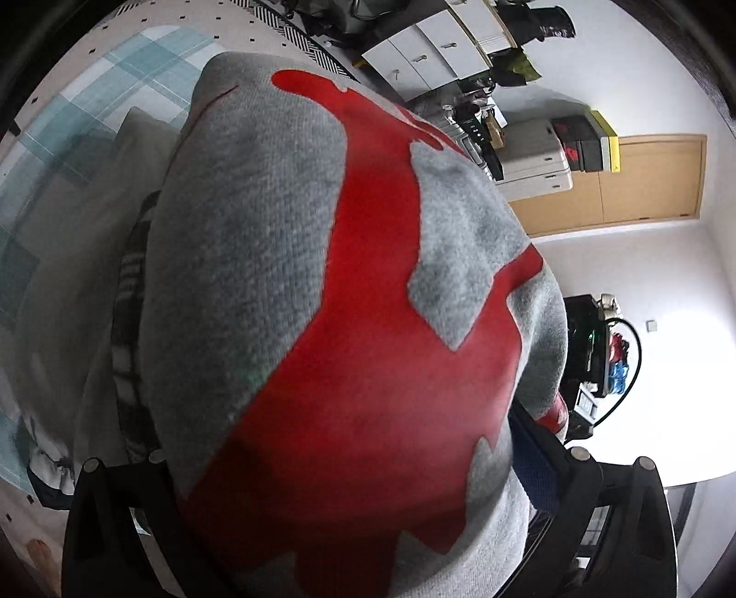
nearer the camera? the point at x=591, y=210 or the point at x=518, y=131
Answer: point at x=518, y=131
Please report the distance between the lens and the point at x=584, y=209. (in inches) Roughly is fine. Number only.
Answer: 62
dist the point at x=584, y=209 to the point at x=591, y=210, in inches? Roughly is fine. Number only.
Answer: 3
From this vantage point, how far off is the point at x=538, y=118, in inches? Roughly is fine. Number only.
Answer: 40
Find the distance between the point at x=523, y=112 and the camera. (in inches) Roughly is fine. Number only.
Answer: 42
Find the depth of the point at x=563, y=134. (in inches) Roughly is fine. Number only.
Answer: 37
